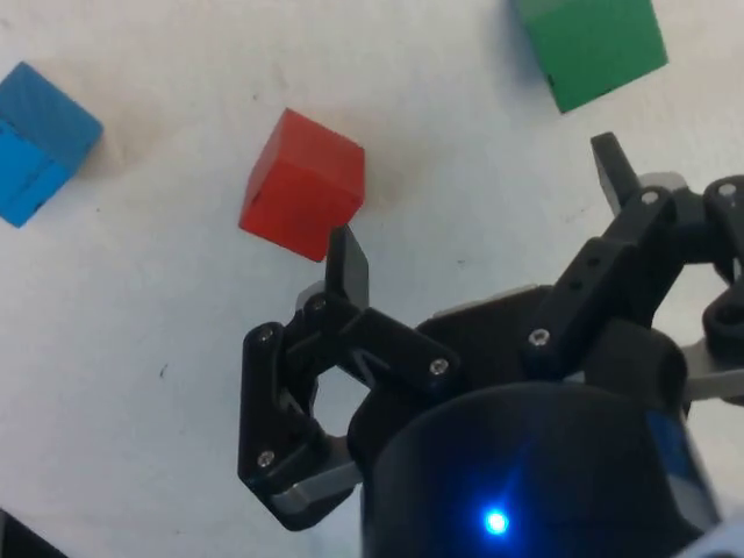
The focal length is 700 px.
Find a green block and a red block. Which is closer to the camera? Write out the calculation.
Green block: pixel (591, 45), depth ≈ 30.1 cm
Red block: pixel (306, 184), depth ≈ 34.4 cm
Compare the depths: 30.1 < 34.4
Closer to the camera: green block
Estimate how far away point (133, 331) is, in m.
0.480
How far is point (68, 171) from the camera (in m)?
0.341
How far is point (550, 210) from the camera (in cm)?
41.7
